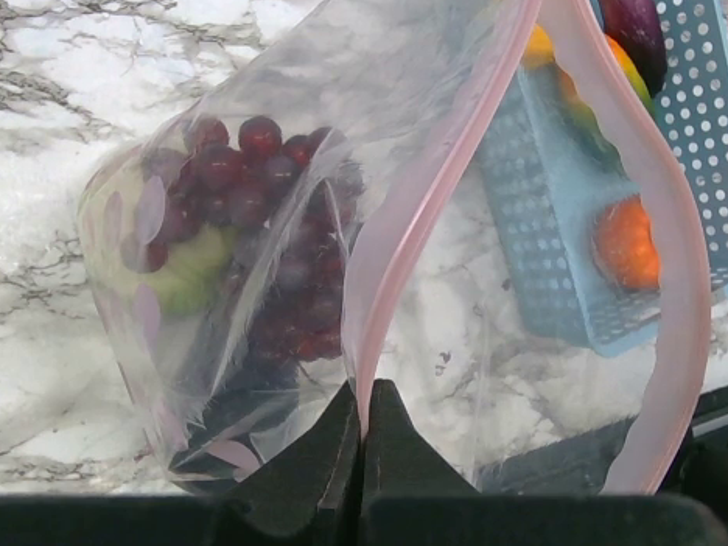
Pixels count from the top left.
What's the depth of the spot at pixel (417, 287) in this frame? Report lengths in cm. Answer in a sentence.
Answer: From the lens, the spot at pixel (417, 287) is about 45.6cm away.
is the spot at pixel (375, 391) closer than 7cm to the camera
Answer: no
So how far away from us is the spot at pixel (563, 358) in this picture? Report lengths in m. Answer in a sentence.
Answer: The estimated depth of the spot at pixel (563, 358) from the camera is 0.508m.
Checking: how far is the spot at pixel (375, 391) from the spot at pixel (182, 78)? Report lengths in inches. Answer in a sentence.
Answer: A string stretched from the spot at pixel (375, 391) to the spot at pixel (182, 78) would measure 12.9in.
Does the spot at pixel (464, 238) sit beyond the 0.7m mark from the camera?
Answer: no
